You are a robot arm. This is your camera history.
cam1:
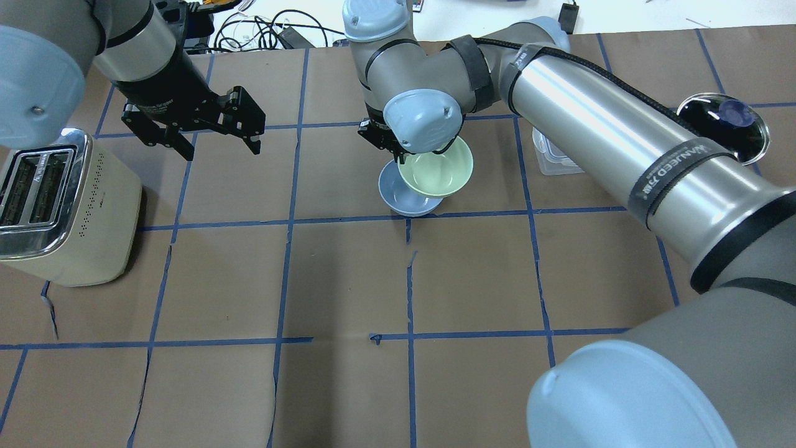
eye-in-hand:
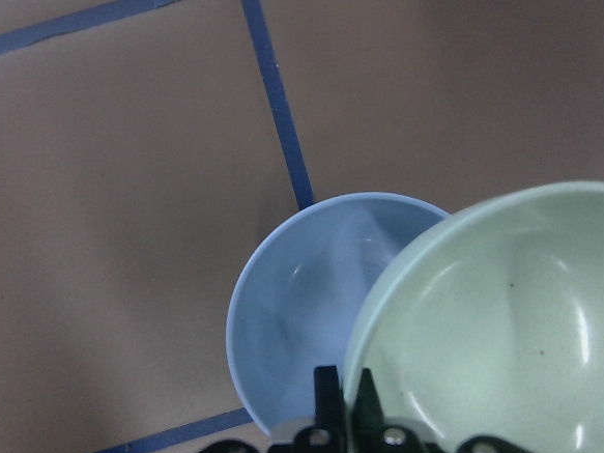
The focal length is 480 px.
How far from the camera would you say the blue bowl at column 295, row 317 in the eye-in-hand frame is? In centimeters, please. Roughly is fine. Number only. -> 28
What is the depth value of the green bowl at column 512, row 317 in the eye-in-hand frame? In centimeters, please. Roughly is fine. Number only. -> 19
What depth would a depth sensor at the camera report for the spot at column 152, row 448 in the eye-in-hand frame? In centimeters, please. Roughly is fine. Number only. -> 29
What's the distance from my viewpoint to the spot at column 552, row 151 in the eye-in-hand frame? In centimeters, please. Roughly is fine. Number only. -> 28
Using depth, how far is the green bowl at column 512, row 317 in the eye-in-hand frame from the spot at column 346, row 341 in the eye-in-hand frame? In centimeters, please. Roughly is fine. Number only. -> 11
